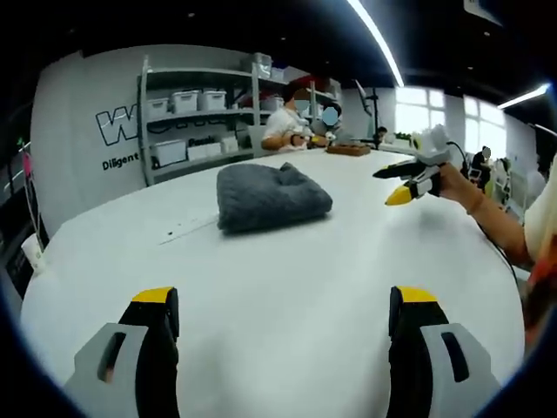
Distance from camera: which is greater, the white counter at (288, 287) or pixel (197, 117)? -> That's pixel (197, 117).
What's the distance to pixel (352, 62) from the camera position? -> Estimated at 3283 millimeters.
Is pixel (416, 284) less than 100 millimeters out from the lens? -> no
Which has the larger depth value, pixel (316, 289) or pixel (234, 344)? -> pixel (316, 289)
